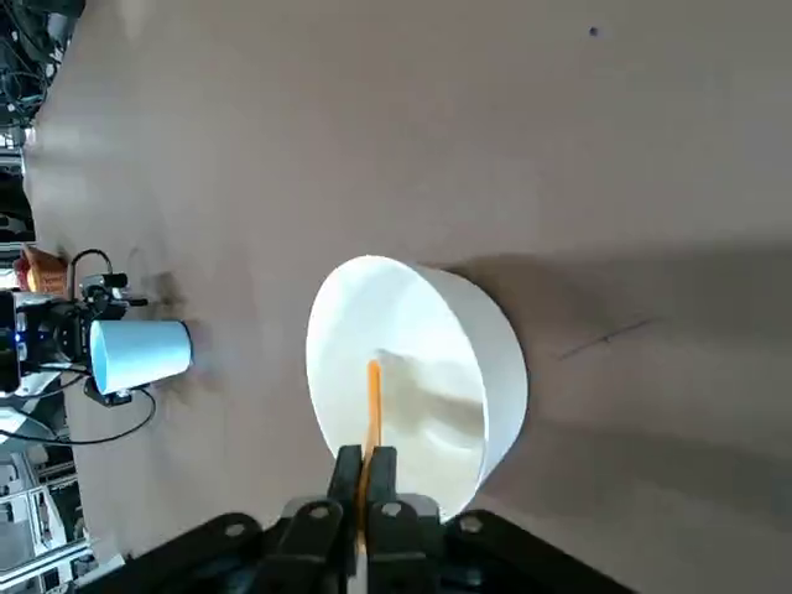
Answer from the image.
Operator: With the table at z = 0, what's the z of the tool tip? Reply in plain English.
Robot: I'd estimate 3.3in.
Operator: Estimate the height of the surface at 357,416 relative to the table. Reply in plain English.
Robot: It's 1.2in up.
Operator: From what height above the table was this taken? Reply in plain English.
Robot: It's 6.9in up.
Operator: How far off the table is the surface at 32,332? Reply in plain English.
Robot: Its height is 4.9in.
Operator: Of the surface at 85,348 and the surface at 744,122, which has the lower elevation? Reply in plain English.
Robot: The surface at 744,122 is lower.
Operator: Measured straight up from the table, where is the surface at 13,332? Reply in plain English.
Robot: Its height is 5.5in.
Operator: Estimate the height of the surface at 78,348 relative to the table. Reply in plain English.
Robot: Its height is 3.5in.
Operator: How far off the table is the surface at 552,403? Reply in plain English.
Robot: It's 0.0in up.
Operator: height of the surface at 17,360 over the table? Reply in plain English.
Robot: Its height is 5.6in.
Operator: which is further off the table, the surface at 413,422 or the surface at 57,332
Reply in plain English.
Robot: The surface at 57,332 is higher.
